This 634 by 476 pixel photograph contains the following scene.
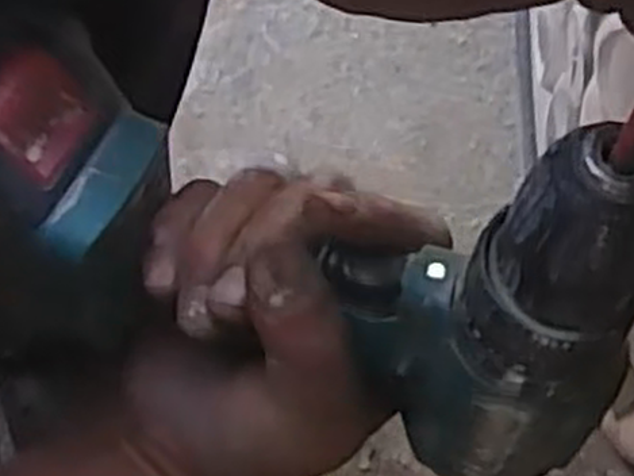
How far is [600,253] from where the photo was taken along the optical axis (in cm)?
24.0

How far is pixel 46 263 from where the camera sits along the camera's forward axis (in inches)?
12.95

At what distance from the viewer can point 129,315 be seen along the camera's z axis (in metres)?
0.362

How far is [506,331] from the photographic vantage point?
27.5 cm

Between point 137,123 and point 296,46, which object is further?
point 296,46

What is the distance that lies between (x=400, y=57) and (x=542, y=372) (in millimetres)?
596

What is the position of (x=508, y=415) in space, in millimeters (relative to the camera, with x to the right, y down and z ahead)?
(54, 50, 299)

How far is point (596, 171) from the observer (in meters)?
0.235

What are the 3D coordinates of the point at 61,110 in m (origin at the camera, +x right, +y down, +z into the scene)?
(-0.077, -0.038, 0.333)

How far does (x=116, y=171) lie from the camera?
338 mm

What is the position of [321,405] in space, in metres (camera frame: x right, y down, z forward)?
(0.001, 0.049, 0.314)

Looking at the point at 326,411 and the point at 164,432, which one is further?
the point at 164,432

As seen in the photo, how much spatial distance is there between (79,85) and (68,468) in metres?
0.136

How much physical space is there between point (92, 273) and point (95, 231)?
14 millimetres

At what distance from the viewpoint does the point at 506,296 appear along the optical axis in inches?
10.66

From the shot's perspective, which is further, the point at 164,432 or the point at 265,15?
the point at 265,15

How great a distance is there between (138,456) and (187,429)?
1.17 inches

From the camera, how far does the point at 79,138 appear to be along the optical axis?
335mm

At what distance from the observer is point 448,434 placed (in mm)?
329

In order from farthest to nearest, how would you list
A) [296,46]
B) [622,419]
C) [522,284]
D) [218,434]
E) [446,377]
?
[296,46], [622,419], [218,434], [446,377], [522,284]

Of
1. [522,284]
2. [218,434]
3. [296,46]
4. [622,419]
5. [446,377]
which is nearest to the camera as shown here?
[522,284]

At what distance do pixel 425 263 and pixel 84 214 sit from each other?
0.104 meters
